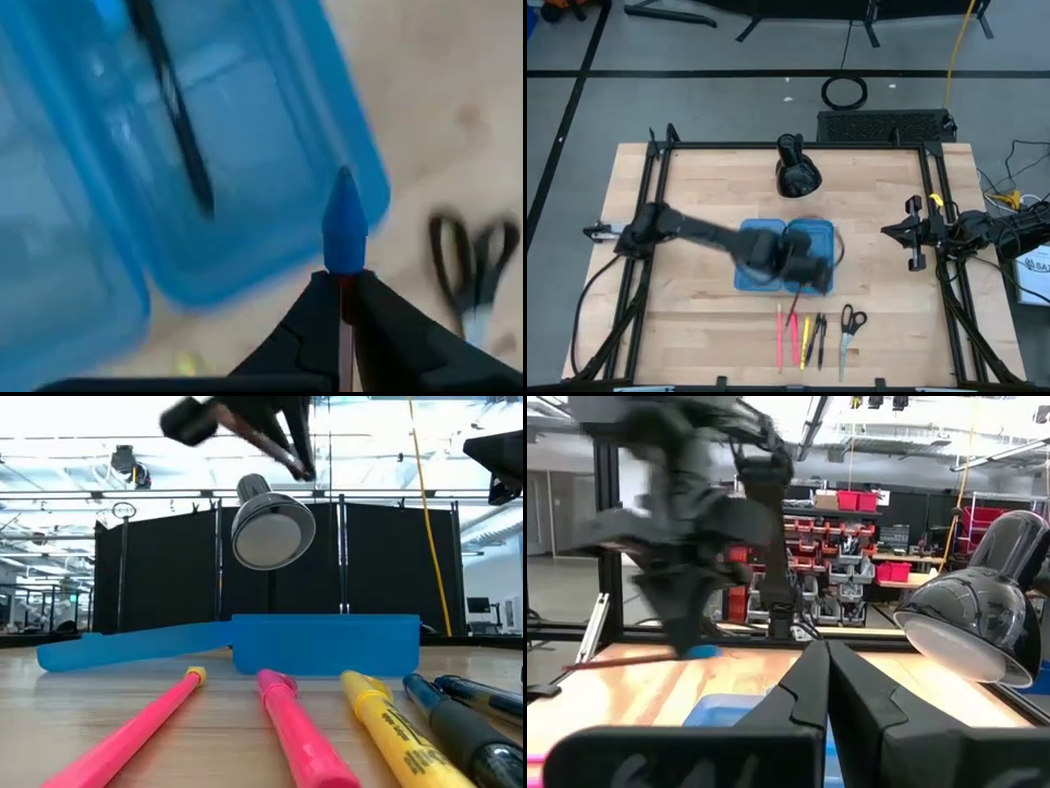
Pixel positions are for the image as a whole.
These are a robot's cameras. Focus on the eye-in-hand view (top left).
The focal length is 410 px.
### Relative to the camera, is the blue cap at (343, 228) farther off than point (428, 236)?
No.

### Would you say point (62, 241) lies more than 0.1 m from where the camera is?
Yes.

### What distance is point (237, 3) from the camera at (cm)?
23.1 cm, roughly.

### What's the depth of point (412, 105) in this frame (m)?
0.254 m, roughly.

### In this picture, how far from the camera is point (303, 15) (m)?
The camera is 0.236 m from point (303, 15).

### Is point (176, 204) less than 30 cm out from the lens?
Yes.

